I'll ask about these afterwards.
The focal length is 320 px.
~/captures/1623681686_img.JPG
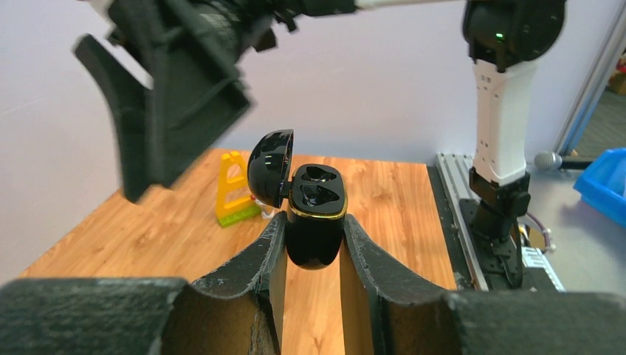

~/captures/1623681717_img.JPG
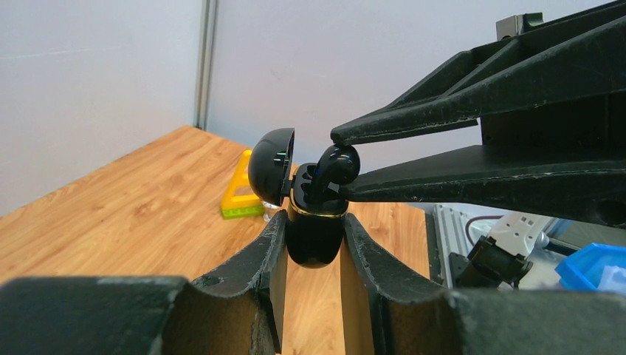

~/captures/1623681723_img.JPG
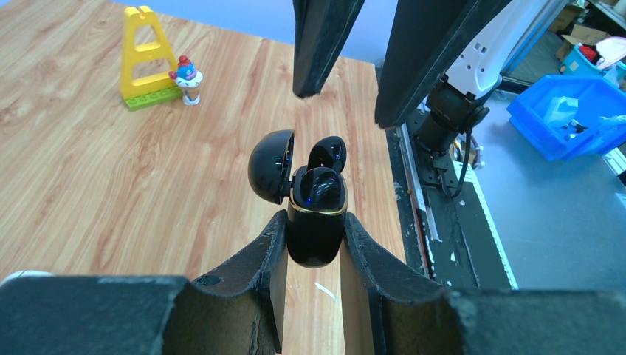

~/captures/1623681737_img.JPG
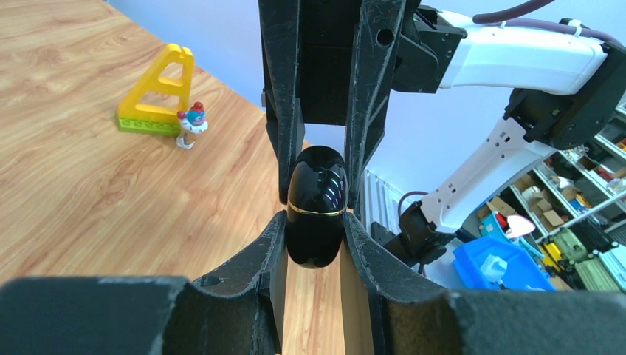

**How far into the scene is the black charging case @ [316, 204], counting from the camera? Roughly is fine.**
Its depth is about 11 centimetres.

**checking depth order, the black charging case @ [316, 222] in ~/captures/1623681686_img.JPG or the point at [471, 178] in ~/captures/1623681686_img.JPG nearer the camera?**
The closer one is the black charging case @ [316, 222] in ~/captures/1623681686_img.JPG.

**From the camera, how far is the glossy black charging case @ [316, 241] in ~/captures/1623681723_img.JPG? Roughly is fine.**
Approximately 11 centimetres.

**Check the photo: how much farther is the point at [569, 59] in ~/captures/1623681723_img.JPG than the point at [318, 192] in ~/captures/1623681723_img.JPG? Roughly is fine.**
It's 307 centimetres deeper.

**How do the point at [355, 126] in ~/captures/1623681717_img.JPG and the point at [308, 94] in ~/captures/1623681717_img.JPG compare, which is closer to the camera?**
The point at [355, 126] in ~/captures/1623681717_img.JPG is the nearer one.

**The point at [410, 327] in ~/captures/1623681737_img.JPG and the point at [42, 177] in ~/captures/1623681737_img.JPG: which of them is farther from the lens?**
The more distant is the point at [42, 177] in ~/captures/1623681737_img.JPG.

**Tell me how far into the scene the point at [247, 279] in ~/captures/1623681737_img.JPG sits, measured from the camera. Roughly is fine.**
Somewhere near 7 centimetres.

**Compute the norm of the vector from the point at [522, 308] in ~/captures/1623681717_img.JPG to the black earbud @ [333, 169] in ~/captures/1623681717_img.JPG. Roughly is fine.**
They're about 8 centimetres apart.

